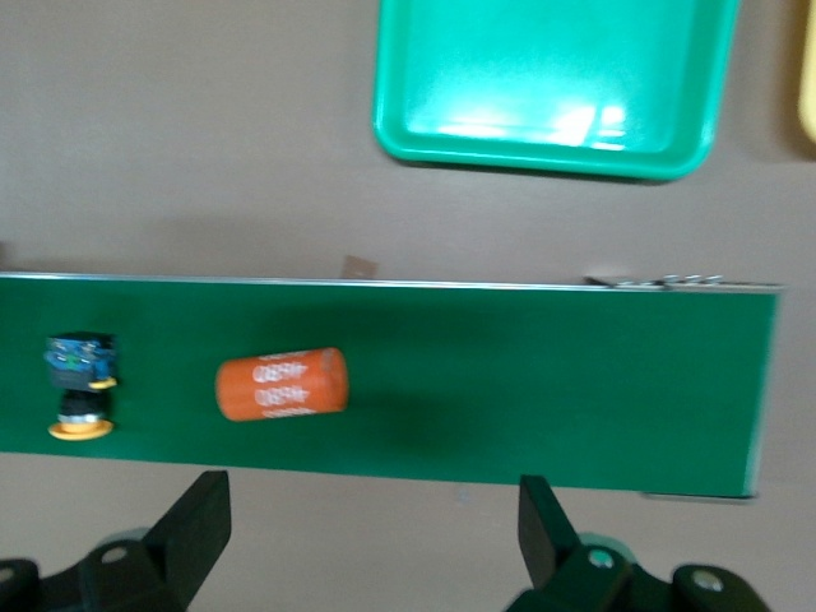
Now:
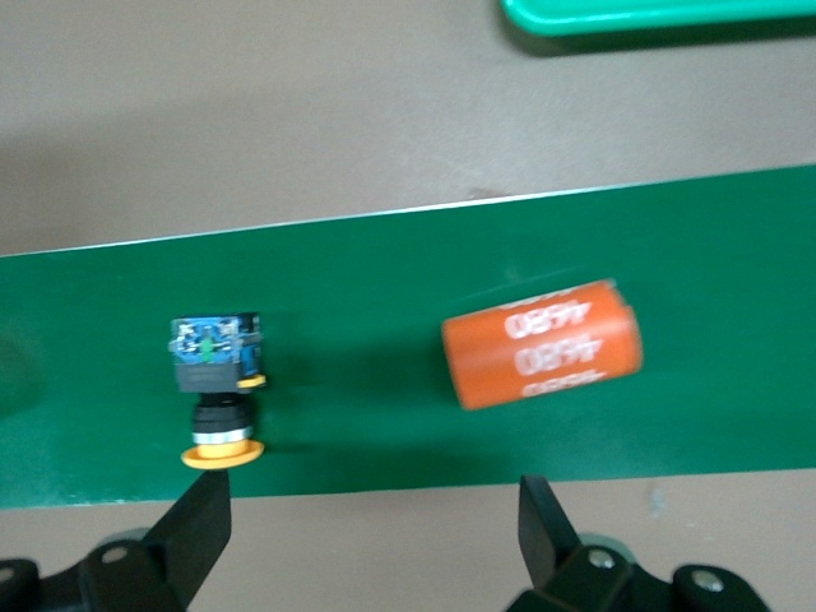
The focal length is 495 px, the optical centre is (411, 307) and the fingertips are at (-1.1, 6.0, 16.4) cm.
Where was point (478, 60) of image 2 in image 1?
[353, 160]
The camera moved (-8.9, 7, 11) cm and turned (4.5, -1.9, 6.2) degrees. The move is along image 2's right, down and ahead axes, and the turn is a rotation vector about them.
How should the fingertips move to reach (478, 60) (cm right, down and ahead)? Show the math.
Match in image 1: (353, 160)
Lens distortion: small
With the camera's turn undone = (353, 160) rotated by (-4.5, 1.9, -6.2) degrees = (357, 208)
Parallax in y = 208 − 60 = 148 px
Pixels from centre = 208 − 307 = -99 px
Depth = (focal length × move down − pixels from centre × move ahead) / parallax = (495 × 7 − (-99) × 11) / 148 = (3465 − (-1089)) / 148 = 4554 / 148 = 30.8 cm
Right of the camera ≈ 4.2 cm
Down from the camera ≈ -15.6 cm
From the fingertips = (right, down, depth) − fingertips = (4.2, -15.6, 30.8) − (-1.1, 6.0, 16.4) = (5.3, -21.6, 14.4) cm
Is that point where the fingertips would close? no
